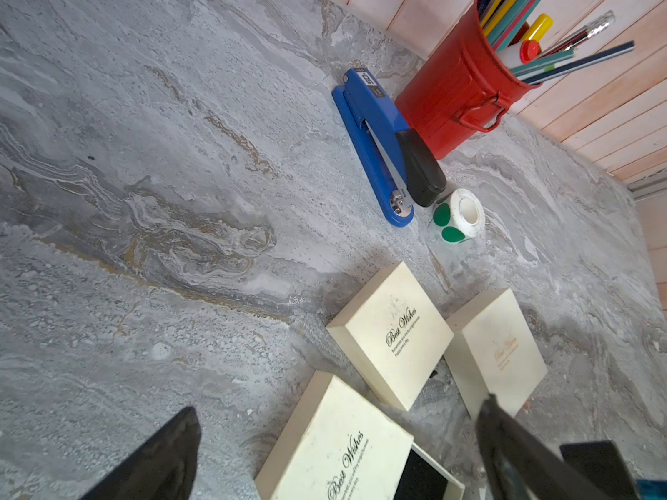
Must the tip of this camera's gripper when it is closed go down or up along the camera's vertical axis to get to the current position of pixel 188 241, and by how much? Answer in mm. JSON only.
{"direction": "up", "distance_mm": 58}

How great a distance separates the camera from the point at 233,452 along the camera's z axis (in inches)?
7.24

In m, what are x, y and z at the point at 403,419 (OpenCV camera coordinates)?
(0.061, 0.139, 0.241)

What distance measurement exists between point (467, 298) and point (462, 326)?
6.8 cm

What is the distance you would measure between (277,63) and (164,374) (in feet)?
0.90

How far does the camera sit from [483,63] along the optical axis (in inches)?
9.31

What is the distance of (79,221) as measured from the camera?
0.599 ft

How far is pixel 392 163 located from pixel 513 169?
0.26 m

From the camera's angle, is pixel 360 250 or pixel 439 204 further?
pixel 439 204

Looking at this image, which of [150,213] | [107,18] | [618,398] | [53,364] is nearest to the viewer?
[53,364]

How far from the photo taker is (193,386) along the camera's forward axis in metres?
0.18

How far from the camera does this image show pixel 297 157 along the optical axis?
263 millimetres

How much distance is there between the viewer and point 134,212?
0.20 meters

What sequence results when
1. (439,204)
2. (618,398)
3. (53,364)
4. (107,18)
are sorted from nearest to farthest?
(53,364) < (107,18) < (439,204) < (618,398)

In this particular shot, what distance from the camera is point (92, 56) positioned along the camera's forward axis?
0.21 meters

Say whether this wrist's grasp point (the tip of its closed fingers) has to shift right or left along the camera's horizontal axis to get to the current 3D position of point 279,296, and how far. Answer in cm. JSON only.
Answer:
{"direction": "left", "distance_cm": 4.4}

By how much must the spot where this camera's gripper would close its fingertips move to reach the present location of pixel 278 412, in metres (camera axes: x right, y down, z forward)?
(-0.041, 0.058, 0.107)

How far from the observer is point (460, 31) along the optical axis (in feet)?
0.81

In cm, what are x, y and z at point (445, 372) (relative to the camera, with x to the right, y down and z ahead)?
(11.1, 11.4, 27.2)

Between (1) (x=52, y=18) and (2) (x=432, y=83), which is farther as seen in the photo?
(2) (x=432, y=83)

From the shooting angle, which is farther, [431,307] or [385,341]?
[431,307]

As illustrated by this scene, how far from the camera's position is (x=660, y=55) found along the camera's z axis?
406mm

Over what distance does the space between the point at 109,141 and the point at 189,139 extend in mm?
51

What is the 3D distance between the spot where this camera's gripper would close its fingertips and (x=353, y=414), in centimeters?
10.8

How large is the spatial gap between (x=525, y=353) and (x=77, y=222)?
386mm

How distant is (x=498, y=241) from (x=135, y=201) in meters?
0.39

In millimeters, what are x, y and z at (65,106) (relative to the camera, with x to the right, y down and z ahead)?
(-183, -92, 196)
